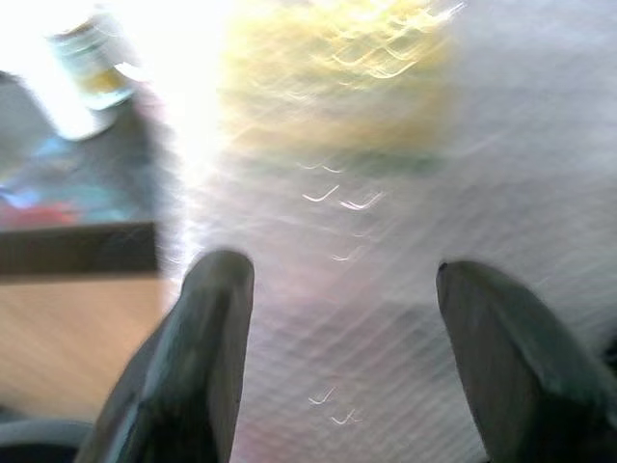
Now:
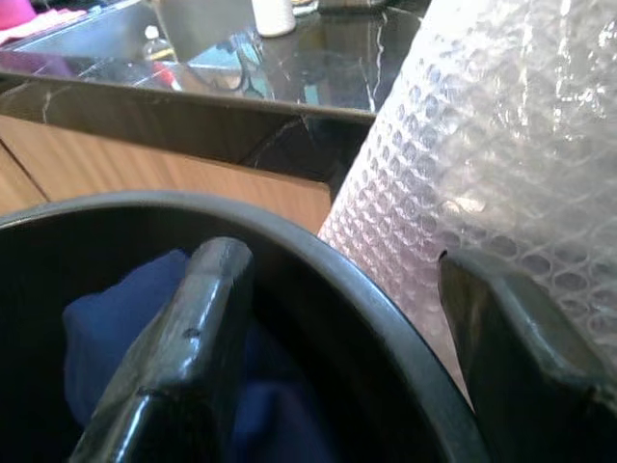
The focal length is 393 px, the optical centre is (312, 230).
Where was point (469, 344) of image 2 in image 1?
on the gripper
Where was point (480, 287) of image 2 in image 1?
on the gripper
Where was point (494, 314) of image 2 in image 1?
on the gripper
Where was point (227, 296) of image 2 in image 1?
on the gripper
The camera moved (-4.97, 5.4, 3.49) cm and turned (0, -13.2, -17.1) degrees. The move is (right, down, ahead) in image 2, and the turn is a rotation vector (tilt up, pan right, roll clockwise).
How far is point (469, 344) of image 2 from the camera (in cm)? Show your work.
In image 1: it moves with the camera, so can't triangulate
Depth by eye: about 9.0 cm
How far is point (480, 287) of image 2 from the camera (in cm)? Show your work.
In image 1: it moves with the camera, so can't triangulate
Depth by eye: about 8.1 cm
